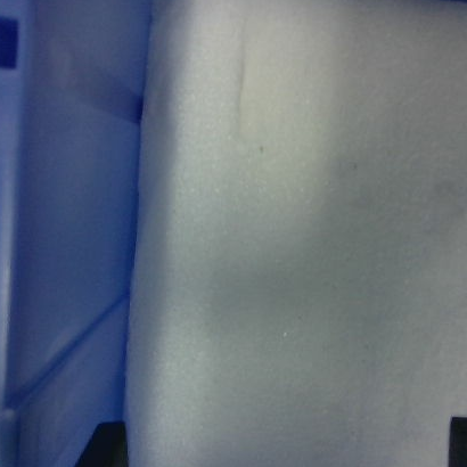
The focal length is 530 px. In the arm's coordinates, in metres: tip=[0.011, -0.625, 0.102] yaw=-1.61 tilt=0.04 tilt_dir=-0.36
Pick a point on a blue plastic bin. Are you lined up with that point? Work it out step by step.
Blue plastic bin: pixel (60, 33)
Spot straight below the gripper: (269, 362)
Offset right in the picture ≈ -0.056 m
Offset up in the picture ≈ 0.114 m
Picture right, in the arm's axes = (cos(yaw), sin(yaw)) = (cos(-1.61), sin(-1.61)) = (-0.039, -0.999)
Picture up, in the arm's axes = (-sin(yaw), cos(yaw)) = (0.999, -0.039)
Move = offset right * picture right + offset up * picture up = -0.056 * (-0.039, -0.999) + 0.114 * (0.999, -0.039) = (0.116, 0.051) m
New position = tip + move = (0.011, -0.625) + (0.116, 0.051) = (0.127, -0.574) m
Distance to move = sqrt(0.116^2 + 0.051^2) = 0.127 m
Lined up (within 0.02 m)? 0.127 >= 0.02, so no
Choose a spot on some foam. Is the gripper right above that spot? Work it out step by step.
Foam: pixel (349, 141)
Spot straight below the gripper: (269, 362)
Offset right in the picture ≈ 0.036 m
Offset up in the picture ≈ 0.095 m
Picture right, in the arm's axes = (cos(yaw), sin(yaw)) = (cos(-1.61), sin(-1.61)) = (-0.039, -0.999)
Picture up, in the arm's axes = (-sin(yaw), cos(yaw)) = (0.999, -0.039)
Move = offset right * picture right + offset up * picture up = 0.036 * (-0.039, -0.999) + 0.095 * (0.999, -0.039) = (0.094, -0.040) m
New position = tip + move = (0.011, -0.625) + (0.094, -0.040) = (0.105, -0.665) m
Distance to move = sqrt(0.094^2 + (-0.040)^2) = 0.102 m
Lined up (within 0.02 m)? 0.102 >= 0.02, so no
